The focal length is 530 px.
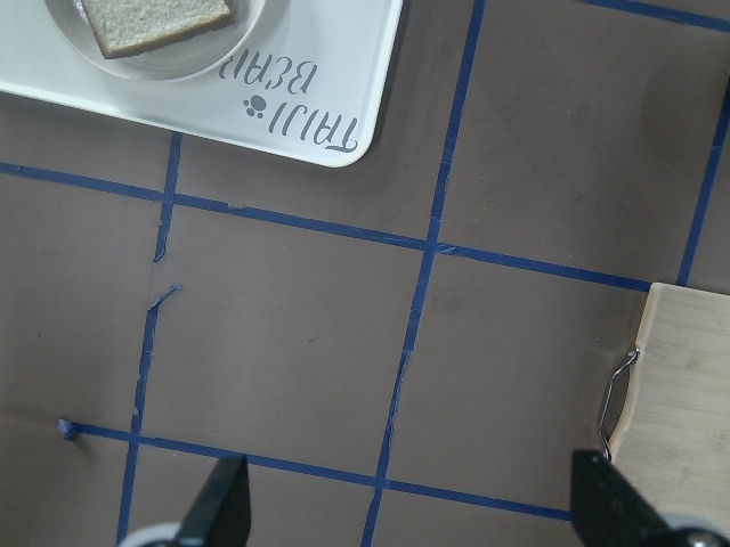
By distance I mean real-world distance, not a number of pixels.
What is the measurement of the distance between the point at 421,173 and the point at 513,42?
13.9 centimetres

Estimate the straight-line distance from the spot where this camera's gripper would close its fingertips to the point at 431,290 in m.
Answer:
0.344

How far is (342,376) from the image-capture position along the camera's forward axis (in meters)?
0.510

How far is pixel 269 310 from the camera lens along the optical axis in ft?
1.642

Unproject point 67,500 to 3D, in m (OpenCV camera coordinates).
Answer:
(-0.301, 0.229, 0.531)

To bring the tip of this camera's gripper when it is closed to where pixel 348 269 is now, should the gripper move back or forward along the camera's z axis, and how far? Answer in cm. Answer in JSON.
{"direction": "forward", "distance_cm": 33.6}

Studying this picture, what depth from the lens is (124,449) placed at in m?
0.521

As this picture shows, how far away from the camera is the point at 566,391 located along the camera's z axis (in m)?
0.509

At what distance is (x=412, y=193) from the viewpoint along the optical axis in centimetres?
48.6

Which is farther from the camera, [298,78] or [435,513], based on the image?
[435,513]

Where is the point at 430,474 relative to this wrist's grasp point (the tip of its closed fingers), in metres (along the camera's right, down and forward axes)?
(0.050, 0.141, 0.363)

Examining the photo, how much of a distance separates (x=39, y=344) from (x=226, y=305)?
0.606 feet

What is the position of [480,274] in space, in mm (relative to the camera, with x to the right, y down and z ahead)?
(106, 0, 495)

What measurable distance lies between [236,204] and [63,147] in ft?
0.543

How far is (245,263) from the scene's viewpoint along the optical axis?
0.494m

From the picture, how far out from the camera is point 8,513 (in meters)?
0.534

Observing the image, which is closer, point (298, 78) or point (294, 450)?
point (298, 78)

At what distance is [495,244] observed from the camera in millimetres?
491

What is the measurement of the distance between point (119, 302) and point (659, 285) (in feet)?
1.640

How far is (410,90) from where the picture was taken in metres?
0.474

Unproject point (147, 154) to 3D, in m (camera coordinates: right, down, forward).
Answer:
(-0.200, -0.109, 0.483)

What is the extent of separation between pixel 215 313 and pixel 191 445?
135 millimetres

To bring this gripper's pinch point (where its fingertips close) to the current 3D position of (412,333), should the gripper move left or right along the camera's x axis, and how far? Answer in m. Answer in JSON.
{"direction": "right", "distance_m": 0.031}

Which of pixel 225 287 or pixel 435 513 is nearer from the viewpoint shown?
pixel 225 287

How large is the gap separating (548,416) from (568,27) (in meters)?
0.357
